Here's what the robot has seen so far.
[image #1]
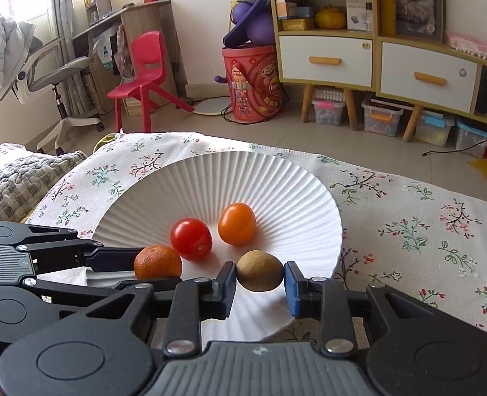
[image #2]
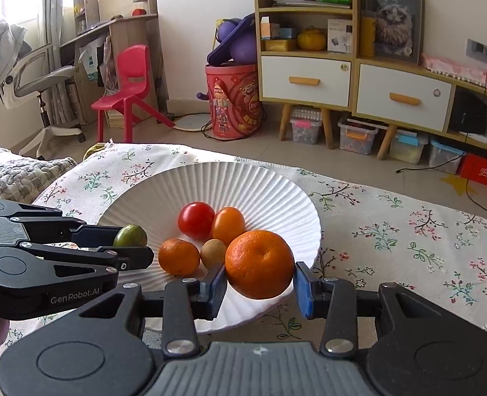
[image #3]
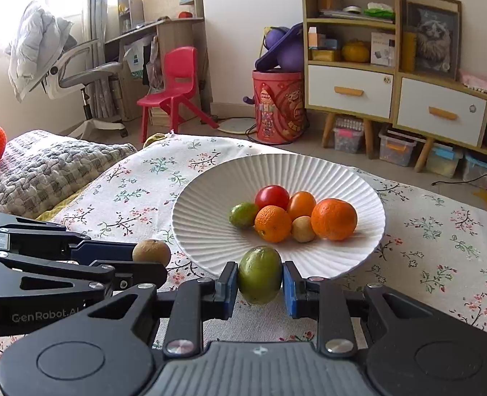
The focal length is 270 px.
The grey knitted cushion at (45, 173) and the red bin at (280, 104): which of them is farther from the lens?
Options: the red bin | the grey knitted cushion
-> the red bin
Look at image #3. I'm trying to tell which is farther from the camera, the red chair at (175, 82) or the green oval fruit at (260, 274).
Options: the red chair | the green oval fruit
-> the red chair
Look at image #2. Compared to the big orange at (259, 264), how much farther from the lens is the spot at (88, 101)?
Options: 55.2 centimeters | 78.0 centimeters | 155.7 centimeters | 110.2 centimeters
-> 155.7 centimeters
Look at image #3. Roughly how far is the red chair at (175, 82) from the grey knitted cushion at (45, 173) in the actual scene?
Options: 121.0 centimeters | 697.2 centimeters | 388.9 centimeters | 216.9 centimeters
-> 121.0 centimeters
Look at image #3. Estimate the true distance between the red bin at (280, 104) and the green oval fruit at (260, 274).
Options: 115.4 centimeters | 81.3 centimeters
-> 115.4 centimeters
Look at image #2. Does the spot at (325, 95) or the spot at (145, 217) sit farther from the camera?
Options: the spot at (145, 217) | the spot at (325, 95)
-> the spot at (325, 95)
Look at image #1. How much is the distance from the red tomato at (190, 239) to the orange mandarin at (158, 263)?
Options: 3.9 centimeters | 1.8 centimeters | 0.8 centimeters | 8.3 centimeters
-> 3.9 centimeters
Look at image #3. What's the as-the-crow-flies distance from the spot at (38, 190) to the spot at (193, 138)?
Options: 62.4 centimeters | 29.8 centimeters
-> 29.8 centimeters
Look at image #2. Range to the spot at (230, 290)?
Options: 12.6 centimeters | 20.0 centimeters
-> 20.0 centimeters
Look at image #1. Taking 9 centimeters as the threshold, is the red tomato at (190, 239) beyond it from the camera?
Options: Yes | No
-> Yes
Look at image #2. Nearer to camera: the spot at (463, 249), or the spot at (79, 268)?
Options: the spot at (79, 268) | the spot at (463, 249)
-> the spot at (79, 268)
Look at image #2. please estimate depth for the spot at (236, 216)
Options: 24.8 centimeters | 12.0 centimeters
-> 24.8 centimeters
